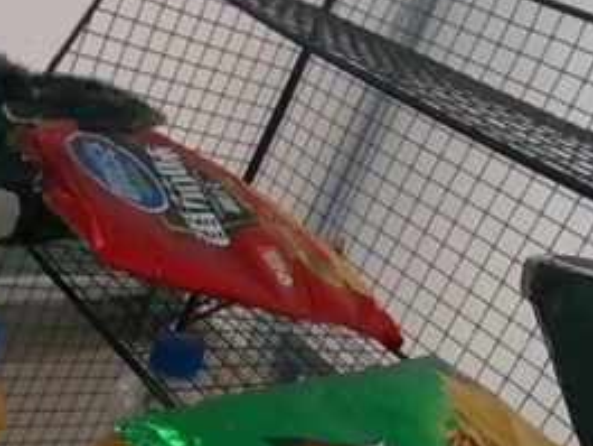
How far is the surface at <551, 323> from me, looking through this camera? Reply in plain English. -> Approximately 4.1 inches.
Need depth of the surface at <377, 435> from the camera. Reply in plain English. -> Around 12.5 inches.
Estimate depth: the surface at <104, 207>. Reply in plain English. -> The depth is 13.4 inches.
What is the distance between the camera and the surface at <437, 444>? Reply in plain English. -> 13.2 inches from the camera.
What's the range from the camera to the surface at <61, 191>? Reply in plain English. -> Somewhere near 13.1 inches.
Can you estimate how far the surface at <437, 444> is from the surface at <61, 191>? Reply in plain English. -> About 6.7 inches, straight-line.
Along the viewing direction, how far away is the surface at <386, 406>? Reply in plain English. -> I'd estimate 13.5 inches.
